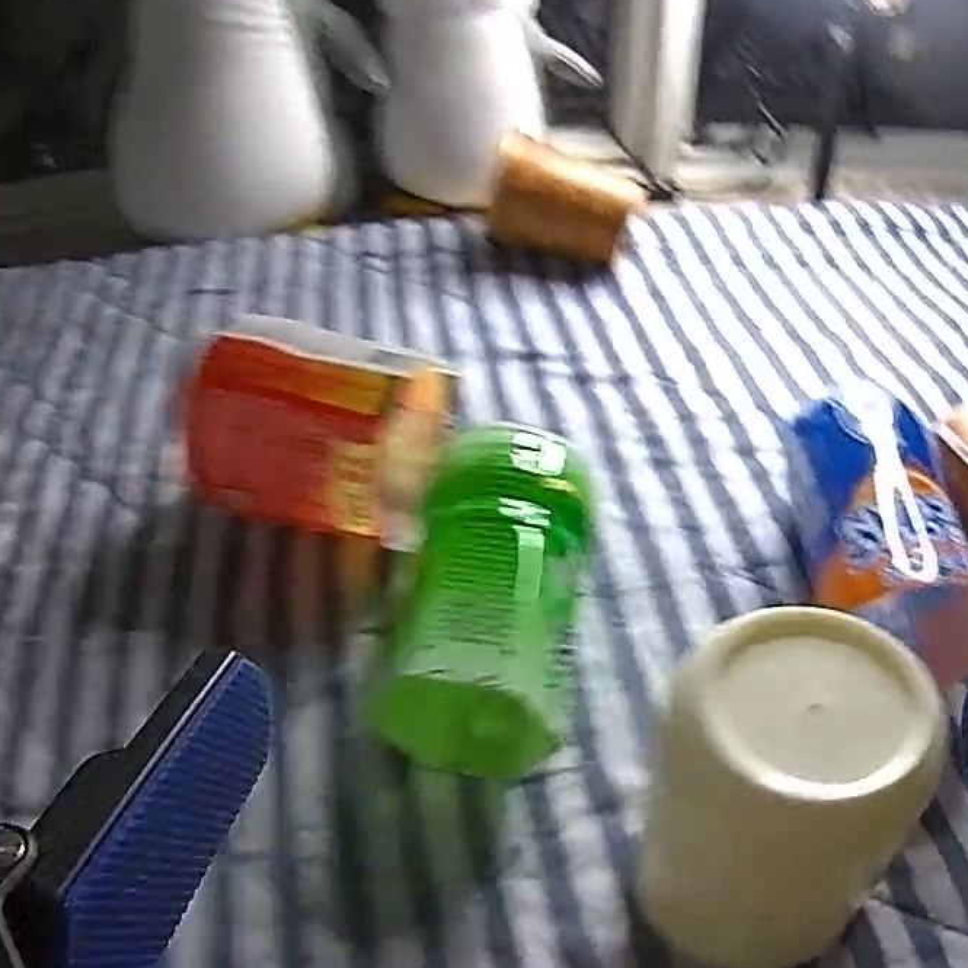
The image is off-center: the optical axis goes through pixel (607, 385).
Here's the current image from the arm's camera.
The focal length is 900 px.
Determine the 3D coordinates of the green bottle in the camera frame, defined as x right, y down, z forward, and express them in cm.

-4.3, 8.5, 25.0

